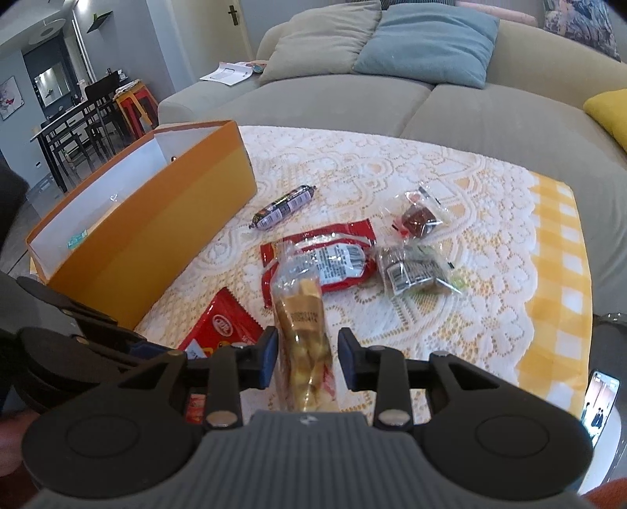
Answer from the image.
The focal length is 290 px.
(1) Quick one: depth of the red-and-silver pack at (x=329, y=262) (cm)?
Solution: about 25.6 cm
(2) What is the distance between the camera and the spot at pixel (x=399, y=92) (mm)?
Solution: about 652 mm
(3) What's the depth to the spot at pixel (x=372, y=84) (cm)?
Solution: about 71.0 cm
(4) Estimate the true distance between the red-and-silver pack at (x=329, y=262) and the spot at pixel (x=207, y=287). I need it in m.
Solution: about 0.134 m
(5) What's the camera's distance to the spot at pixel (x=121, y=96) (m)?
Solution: about 1.893 m
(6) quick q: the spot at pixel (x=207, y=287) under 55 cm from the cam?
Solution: yes
